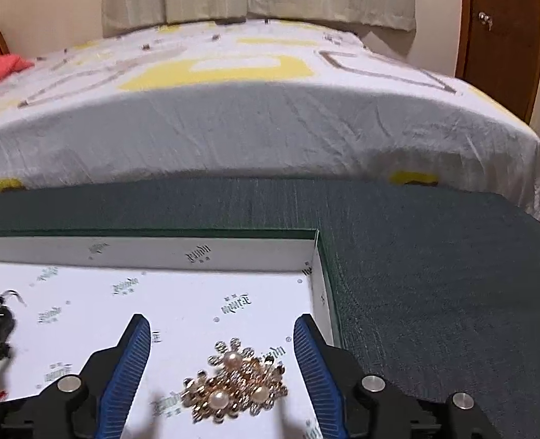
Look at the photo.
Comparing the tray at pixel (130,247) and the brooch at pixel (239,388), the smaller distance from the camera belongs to the brooch.
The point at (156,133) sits thirty-five centimetres from the camera.
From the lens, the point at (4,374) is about thirteen centimetres away.
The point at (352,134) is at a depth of thirty-five centimetres.
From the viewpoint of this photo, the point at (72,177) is thirty-six centimetres away.
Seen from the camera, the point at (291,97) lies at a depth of thirty-three centimetres.
